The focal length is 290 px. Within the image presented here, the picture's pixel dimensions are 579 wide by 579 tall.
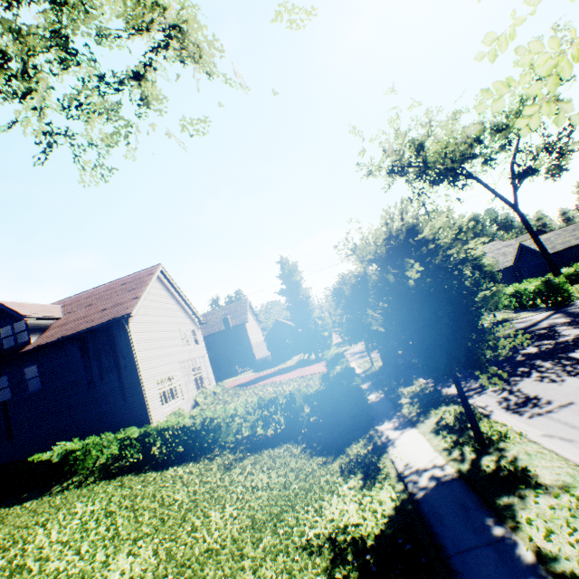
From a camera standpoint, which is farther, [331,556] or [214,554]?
[214,554]

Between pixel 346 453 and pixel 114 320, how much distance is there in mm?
14807

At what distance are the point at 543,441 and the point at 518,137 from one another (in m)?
30.0

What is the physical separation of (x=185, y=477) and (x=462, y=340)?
31.9ft

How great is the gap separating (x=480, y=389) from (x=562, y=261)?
30906 mm

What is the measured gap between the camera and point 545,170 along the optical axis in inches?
937

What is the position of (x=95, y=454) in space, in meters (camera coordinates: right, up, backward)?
(-9.06, -7.71, -13.52)

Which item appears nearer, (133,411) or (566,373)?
(566,373)

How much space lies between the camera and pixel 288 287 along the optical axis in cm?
3959

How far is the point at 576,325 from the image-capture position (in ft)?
47.6

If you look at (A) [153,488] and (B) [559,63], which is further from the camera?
(A) [153,488]

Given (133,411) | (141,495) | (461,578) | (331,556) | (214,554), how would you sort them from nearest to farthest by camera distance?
(461,578), (331,556), (214,554), (141,495), (133,411)

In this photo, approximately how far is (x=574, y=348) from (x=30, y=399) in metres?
27.8

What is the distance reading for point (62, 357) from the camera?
17422 mm

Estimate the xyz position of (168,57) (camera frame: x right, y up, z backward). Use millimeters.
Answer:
(-4609, 8855, -11047)

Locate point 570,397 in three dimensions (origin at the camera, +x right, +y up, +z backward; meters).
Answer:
(7.88, -3.03, -8.12)

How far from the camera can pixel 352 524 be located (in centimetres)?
585

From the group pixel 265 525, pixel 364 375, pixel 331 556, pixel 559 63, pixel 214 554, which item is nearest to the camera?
pixel 559 63

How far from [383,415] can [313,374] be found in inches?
609

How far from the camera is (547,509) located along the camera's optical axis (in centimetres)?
477

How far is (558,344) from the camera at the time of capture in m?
12.7

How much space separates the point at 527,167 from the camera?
23766 mm

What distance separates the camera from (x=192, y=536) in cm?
661
